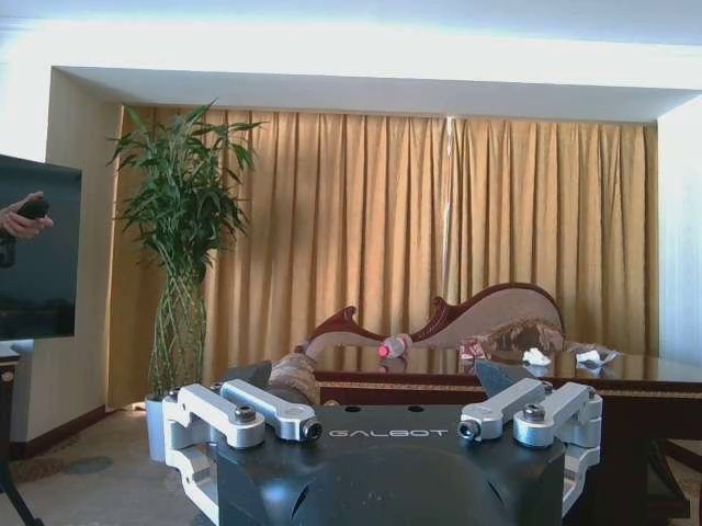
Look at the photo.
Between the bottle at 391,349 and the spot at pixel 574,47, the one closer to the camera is the bottle at 391,349.
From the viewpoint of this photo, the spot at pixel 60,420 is 2.72 m away.
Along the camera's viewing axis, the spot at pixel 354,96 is 2.87 m out.
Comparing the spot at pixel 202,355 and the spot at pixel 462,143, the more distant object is the spot at pixel 462,143.
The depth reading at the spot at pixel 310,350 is 2.64 m.
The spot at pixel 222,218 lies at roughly 2.61 m from the camera.
